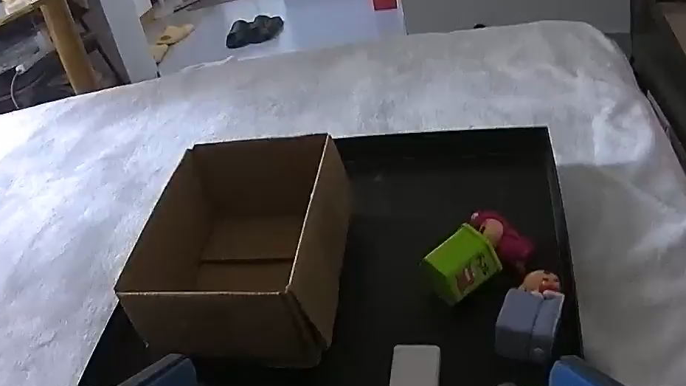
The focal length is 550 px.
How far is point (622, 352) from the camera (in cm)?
36.5
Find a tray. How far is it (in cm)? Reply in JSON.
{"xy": [414, 184], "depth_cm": 55.6}
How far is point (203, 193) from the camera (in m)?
0.525
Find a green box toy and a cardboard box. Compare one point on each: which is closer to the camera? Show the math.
Green box toy: pixel (464, 261), depth ≈ 41.3 cm
Cardboard box: pixel (234, 261), depth ≈ 50.5 cm
Compare the depths: 41.3 < 50.5
Answer: green box toy
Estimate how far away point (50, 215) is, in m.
0.666
